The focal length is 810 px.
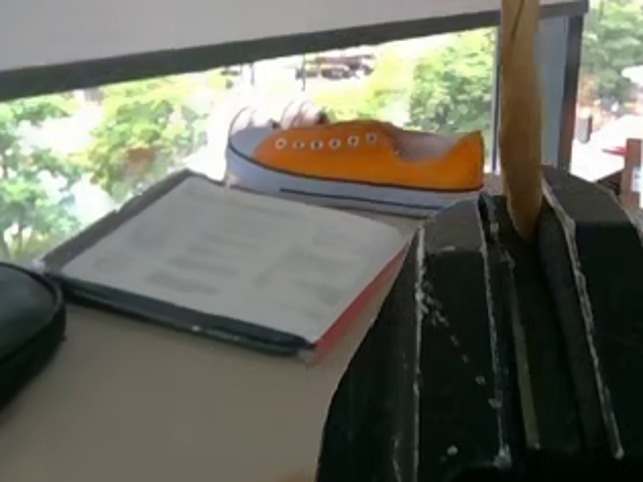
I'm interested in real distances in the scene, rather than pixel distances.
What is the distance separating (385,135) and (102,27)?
0.316m

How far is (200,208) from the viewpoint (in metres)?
0.654

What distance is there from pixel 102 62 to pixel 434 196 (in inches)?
14.88

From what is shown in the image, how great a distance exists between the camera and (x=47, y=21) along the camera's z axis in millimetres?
799

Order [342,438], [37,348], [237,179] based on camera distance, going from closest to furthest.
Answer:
[342,438]
[37,348]
[237,179]

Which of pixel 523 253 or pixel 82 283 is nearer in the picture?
pixel 523 253

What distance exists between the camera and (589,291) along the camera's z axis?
66mm

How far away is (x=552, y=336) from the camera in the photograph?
68 millimetres

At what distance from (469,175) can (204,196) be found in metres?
0.230

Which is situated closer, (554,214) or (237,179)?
(554,214)

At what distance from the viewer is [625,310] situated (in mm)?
64

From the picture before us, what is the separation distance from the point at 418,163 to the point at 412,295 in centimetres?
67.3

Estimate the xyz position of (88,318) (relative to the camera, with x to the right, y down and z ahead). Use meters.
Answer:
(-0.155, 0.051, 0.578)

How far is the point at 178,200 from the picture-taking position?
0.668 metres

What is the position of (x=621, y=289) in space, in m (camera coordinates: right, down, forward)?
(0.025, 0.004, 0.066)

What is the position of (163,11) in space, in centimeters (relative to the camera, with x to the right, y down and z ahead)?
(-16.8, -24.8, 87.9)

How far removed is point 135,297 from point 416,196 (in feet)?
0.874

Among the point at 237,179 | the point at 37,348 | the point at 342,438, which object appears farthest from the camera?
the point at 237,179

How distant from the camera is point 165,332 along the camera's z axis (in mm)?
557

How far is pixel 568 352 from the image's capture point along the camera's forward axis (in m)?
0.064

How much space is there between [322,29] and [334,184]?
1.219ft

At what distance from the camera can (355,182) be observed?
29.01 inches

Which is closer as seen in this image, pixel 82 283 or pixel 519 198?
pixel 519 198
